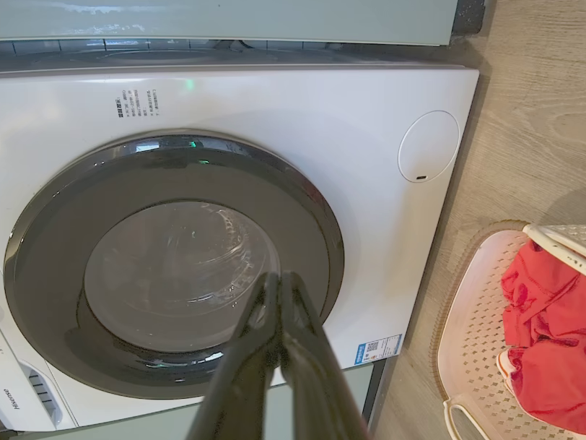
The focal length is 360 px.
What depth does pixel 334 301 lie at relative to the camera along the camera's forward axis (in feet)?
2.024

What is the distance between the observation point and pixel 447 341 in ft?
1.660

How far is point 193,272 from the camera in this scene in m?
0.573

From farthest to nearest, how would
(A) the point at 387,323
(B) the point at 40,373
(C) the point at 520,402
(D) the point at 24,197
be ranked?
(A) the point at 387,323, (B) the point at 40,373, (C) the point at 520,402, (D) the point at 24,197

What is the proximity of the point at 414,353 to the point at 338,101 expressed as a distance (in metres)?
0.602

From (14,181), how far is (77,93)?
13.4 cm

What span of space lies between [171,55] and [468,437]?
644 mm

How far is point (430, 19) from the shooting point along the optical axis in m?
0.486

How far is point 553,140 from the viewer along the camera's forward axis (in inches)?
18.61

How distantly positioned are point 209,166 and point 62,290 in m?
0.269

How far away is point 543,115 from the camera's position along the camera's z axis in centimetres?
48.3

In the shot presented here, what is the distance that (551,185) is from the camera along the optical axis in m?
0.479

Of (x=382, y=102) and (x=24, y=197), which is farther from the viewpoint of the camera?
(x=382, y=102)

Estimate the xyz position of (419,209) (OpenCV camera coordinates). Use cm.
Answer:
(21.5, -1.8, 62.1)

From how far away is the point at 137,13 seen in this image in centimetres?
38.4

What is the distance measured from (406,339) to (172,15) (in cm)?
77.9

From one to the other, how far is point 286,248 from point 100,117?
306 mm

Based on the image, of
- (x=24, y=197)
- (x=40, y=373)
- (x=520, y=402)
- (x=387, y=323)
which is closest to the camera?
(x=24, y=197)

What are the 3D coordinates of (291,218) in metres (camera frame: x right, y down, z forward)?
(-0.004, -0.002, 0.512)

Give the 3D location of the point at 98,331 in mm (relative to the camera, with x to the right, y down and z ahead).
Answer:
(-301, 172, 532)

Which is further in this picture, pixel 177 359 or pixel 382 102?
pixel 177 359

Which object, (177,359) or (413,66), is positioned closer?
(413,66)

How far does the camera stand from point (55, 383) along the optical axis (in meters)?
0.563
